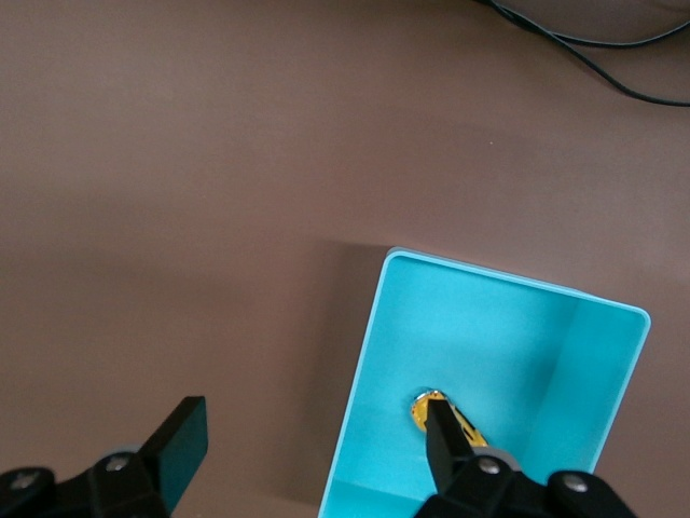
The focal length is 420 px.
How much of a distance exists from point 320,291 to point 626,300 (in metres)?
0.343

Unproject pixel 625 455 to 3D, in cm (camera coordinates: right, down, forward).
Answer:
(33.0, 23.2, 49.1)

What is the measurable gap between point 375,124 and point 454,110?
3.30 inches

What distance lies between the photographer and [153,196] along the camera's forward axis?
462 millimetres

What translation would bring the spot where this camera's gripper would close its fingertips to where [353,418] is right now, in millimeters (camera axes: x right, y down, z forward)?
(17, 127, 331)

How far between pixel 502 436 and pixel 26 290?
585 millimetres

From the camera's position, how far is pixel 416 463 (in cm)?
50.0

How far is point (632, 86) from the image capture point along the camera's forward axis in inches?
16.85

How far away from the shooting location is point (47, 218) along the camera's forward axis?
0.469 meters

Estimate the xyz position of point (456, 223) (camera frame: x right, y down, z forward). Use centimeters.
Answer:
(11.9, -4.0, 45.6)

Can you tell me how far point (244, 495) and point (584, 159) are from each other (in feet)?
1.832

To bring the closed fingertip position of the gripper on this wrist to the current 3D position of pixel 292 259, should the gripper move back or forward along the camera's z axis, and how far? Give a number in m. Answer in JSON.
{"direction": "forward", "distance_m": 0.304}

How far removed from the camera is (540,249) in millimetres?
457

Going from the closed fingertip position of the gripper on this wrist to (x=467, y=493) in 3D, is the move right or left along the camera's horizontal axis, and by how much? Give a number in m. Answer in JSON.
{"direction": "right", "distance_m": 0.039}

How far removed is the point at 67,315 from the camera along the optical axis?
1.598 ft

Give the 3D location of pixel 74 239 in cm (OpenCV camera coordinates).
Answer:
(-31.1, -2.5, 47.2)

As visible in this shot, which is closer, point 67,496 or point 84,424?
point 67,496

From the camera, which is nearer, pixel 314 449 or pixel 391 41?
pixel 391 41

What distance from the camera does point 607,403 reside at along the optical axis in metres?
0.375

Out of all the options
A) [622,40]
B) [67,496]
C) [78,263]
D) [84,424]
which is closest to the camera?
[67,496]

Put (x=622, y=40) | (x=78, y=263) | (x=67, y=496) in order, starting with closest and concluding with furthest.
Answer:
1. (x=67, y=496)
2. (x=622, y=40)
3. (x=78, y=263)

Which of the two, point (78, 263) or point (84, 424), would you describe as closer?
point (78, 263)

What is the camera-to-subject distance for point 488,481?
101 mm

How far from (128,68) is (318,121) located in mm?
210

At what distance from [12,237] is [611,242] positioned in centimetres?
67.5

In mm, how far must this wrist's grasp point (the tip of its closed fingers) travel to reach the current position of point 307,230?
314

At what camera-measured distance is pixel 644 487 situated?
496 mm
